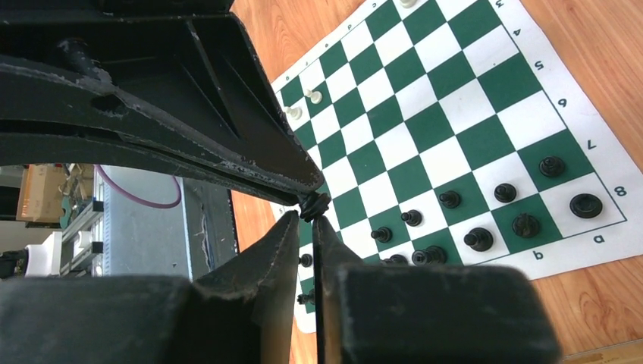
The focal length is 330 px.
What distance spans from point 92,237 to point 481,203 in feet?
3.119

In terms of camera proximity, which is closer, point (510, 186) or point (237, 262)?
point (237, 262)

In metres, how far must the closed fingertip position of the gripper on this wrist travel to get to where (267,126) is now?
0.046

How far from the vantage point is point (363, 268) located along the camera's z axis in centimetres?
3.6

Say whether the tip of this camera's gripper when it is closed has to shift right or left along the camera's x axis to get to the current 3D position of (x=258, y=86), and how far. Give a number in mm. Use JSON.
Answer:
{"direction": "left", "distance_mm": 19}

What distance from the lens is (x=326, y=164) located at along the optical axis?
387mm

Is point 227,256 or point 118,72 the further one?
point 227,256

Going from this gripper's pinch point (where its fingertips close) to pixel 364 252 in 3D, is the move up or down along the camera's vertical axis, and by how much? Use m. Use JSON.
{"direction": "down", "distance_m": 0.056}

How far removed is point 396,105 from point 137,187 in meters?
0.626

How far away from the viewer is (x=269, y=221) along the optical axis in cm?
43.6

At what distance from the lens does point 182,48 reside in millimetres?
119

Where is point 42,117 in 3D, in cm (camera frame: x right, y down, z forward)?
(-7.7, -1.8, 9.0)

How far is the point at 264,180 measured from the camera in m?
0.127

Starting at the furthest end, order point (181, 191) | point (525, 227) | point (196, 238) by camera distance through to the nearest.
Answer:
point (181, 191) → point (196, 238) → point (525, 227)

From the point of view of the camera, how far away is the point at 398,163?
327 mm

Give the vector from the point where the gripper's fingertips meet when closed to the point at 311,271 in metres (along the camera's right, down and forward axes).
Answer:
(-0.002, 0.087, 0.228)

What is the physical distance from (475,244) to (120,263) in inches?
29.18

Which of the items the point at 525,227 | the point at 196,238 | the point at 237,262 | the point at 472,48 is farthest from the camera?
the point at 196,238

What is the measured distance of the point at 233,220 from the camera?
1.610 feet

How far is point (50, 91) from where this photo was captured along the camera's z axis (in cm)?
8.4

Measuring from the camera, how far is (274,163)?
127 millimetres

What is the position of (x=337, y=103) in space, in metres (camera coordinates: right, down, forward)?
(0.023, -0.092, 0.391)

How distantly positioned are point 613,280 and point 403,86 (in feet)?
0.761

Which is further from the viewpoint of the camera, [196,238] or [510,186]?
[196,238]

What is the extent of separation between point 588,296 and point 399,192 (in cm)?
16.0

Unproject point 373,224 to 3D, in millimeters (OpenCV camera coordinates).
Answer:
(57, 46, 335)
